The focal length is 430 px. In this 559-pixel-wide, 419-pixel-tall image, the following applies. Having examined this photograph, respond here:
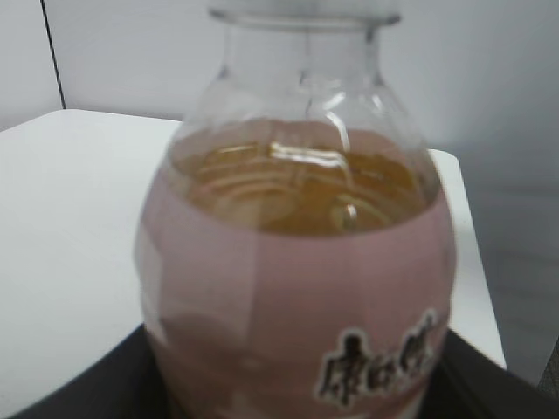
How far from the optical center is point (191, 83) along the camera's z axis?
60.9cm

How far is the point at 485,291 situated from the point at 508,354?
0.430 m

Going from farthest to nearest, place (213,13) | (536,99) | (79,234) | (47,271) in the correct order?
(213,13) → (536,99) → (79,234) → (47,271)

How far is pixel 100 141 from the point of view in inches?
22.04

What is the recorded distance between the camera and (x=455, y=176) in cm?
48.3

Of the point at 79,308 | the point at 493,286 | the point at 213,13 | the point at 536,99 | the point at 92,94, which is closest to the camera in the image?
the point at 79,308

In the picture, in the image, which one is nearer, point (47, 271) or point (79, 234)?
point (47, 271)

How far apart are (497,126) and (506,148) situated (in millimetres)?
31

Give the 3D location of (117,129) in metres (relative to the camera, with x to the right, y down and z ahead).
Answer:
(-0.225, -0.091, 0.599)

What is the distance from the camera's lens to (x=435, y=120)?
0.535 meters

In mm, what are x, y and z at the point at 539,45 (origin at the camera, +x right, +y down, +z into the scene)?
(278, -160, 463)

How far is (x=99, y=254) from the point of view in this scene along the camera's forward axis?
0.347 m

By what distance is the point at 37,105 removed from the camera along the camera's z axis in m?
0.660

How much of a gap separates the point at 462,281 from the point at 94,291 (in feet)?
0.884

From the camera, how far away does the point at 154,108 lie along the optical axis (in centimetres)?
64.8

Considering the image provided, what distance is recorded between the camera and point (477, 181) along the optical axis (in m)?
0.552

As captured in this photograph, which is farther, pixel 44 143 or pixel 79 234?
pixel 44 143

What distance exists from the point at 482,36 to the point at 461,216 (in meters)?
0.213

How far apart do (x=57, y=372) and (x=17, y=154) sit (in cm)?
36.2

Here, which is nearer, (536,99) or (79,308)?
(79,308)

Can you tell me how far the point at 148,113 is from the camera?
2.145 ft

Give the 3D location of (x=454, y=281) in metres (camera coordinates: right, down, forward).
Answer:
(0.131, 0.065, 0.323)

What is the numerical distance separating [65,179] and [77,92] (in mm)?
275
